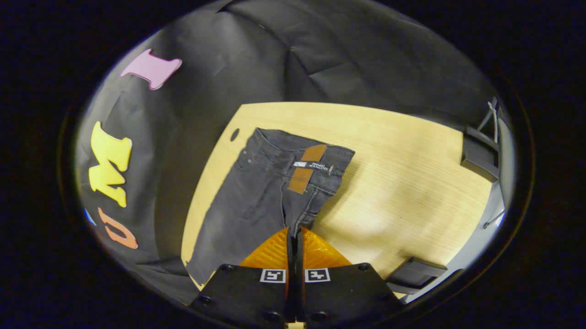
What depth does the camera see the wooden table seen at x=403, y=183 at in cm? No need to be exact.
Answer: 14 centimeters
I want the one farther from the camera, the spot at pixel x=360, y=260 or the spot at pixel x=308, y=76.
Answer: The spot at pixel x=308, y=76
At what distance from the camera does the spot at pixel x=285, y=147 appear in cm? No need to be exact.
Answer: 26 centimeters
what depth is the spot at pixel x=387, y=79 at
In cm, please. No need to be exact.
Answer: 48 centimeters
